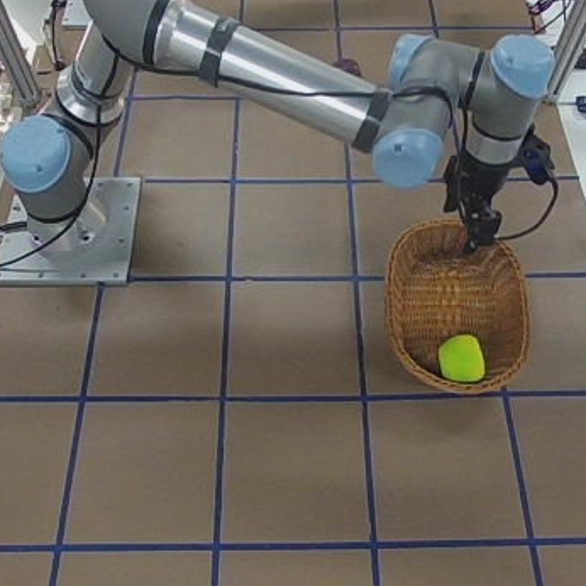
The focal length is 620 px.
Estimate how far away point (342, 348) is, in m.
1.111
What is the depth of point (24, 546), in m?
0.949
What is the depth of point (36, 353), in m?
1.110
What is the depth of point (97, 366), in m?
1.094
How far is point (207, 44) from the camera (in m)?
0.708
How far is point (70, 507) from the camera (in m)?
0.978
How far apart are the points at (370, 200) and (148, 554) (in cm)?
77.5
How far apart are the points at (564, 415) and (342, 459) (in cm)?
37.9
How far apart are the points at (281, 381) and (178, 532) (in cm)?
29.4
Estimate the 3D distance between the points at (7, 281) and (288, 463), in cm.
63.1
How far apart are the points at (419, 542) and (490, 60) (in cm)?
68.7
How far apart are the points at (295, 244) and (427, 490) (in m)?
0.517
